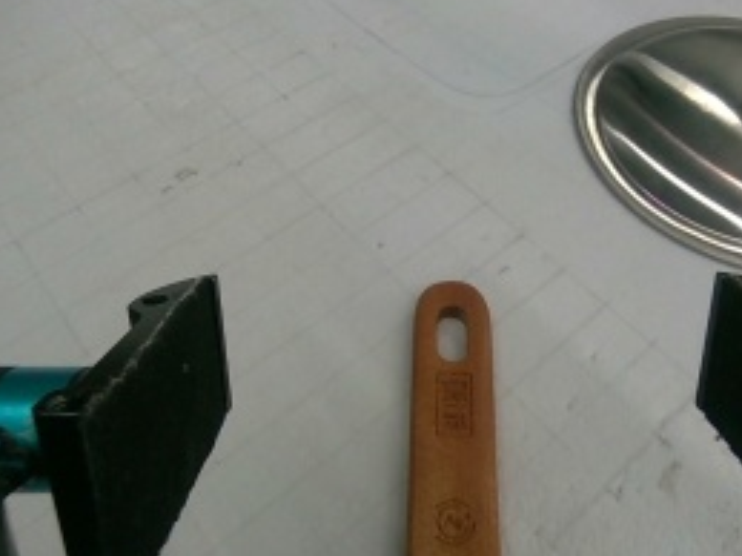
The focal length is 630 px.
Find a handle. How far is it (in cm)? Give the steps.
Position in the image: (454, 497)
Edge pixels: (411, 455), (494, 455)
Size in pixels = 494 - 411 = 83 px
True size: about 2.3 cm
Distance from the camera = focal length * true size / size in pixels = 630 * 2.3 / 83 = 17.5 cm
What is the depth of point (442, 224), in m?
0.231
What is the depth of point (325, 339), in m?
0.205
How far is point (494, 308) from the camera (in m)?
0.212
